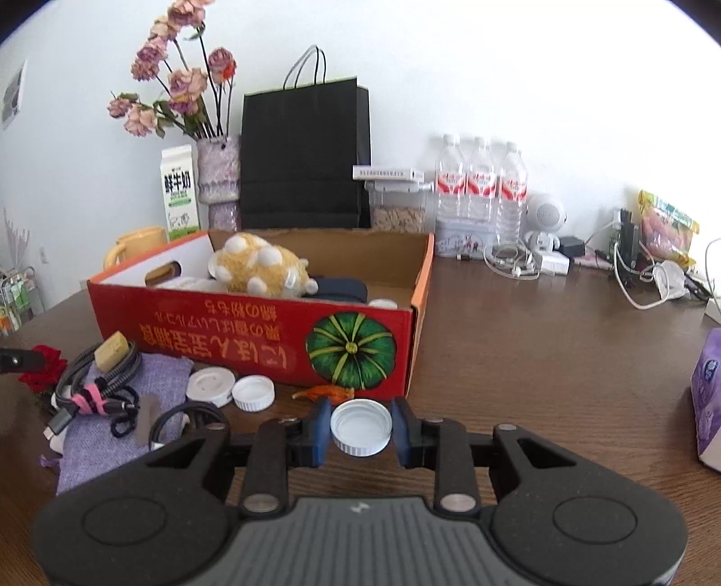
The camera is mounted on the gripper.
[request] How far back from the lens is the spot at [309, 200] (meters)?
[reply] 0.600 meters
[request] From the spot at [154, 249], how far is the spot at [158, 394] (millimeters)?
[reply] 236 millimeters
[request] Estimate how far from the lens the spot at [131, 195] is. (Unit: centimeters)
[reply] 80.7 centimeters
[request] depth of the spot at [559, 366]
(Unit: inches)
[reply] 10.2 inches
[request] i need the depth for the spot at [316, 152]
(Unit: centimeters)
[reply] 55.7 centimeters
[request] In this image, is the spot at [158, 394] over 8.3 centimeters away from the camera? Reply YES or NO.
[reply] YES
